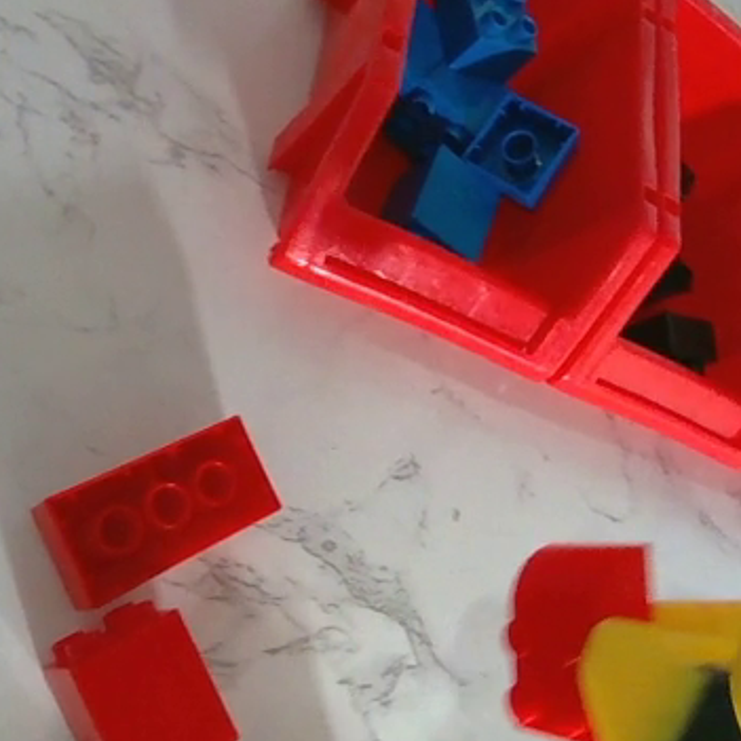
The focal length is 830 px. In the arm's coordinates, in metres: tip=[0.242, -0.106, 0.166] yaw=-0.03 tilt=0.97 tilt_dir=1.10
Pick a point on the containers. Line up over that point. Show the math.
Containers: pixel (484, 305)
Where the gripper would land: (16, 649)
Gap right in the image ≈ 0.137 m
Gap up in the image ≈ 0.119 m
Image right, in the arm's axes = (cos(yaw), sin(yaw)) = (cos(-0.03), sin(-0.03)) = (1.000, -0.030)
Image up, in the arm's axes = (-sin(yaw), cos(yaw)) = (0.030, 1.000)
Move = gap right · image right + gap up · image up = 0.137 · (1.000, -0.030) + 0.119 · (0.030, 1.000) = (0.141, 0.115) m
New position = tip + move = (0.242, -0.106) + (0.141, 0.115) = (0.383, 0.009) m
Distance to move = √(0.141² + 0.115²) = 0.182 m
Lined up before the move (within 0.02 m)? 0.182 ≥ 0.02, so no
